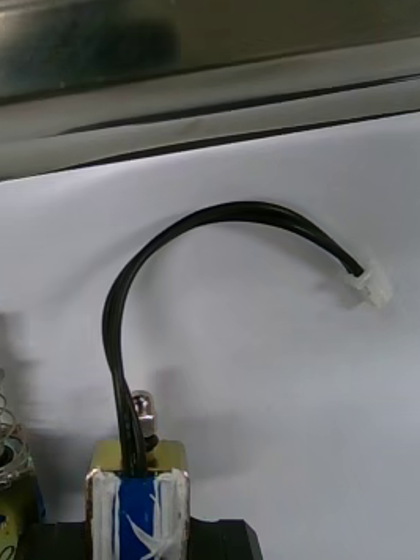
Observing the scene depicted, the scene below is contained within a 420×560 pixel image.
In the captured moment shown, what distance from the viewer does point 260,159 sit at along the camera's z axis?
0.340 feet

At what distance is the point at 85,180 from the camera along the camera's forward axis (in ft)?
0.323

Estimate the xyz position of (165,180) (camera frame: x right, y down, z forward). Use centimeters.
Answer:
(-0.7, -1.6, 10.1)

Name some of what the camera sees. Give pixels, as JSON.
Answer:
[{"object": "metal tray", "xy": [170, 51]}, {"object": "black cable", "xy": [187, 224]}]

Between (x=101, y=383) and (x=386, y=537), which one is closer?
(x=101, y=383)

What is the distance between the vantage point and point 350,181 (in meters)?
0.108

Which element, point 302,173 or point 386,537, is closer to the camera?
point 302,173

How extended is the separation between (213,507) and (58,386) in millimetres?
39

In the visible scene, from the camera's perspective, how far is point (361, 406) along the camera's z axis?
121 mm

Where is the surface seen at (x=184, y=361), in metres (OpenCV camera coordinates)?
(-0.005, 0.014, 0.111)

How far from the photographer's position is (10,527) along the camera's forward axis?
0.348 feet

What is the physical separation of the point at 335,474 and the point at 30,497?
0.191 feet

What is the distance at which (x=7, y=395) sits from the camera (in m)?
0.106

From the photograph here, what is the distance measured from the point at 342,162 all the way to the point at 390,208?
12 millimetres

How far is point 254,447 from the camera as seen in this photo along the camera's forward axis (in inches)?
4.70

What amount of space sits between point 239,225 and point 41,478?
5.8cm

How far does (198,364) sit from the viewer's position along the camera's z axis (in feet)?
0.368
